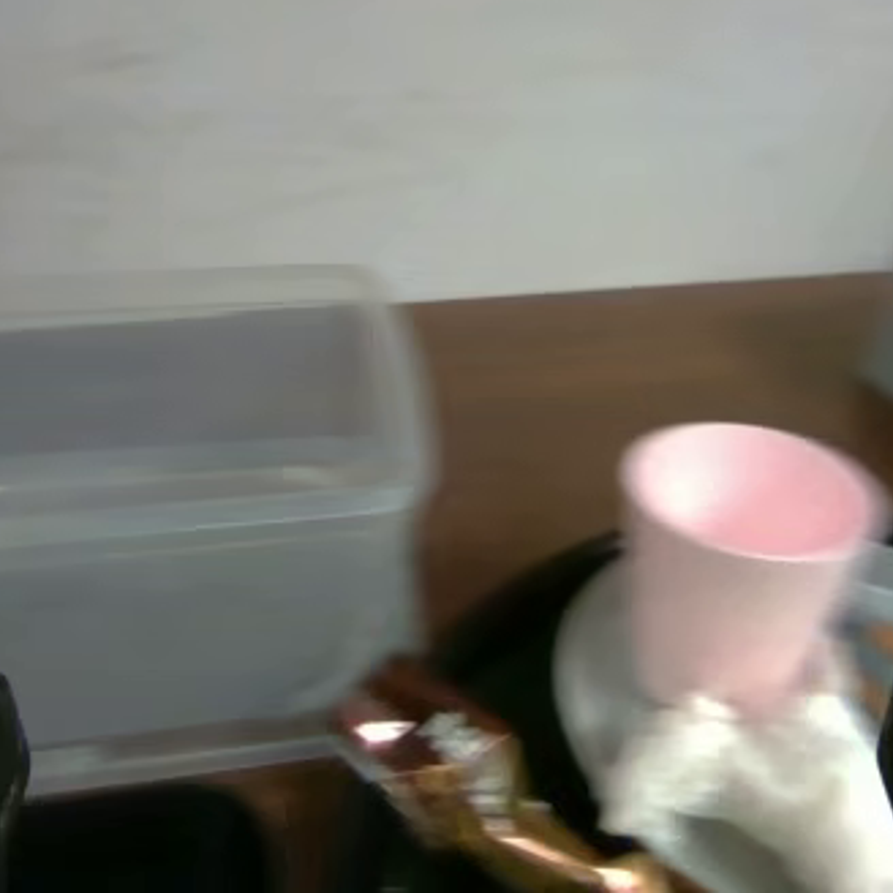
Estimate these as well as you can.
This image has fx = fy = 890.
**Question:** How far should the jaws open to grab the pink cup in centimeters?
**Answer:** 7.4

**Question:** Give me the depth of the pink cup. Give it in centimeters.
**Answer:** 31.8

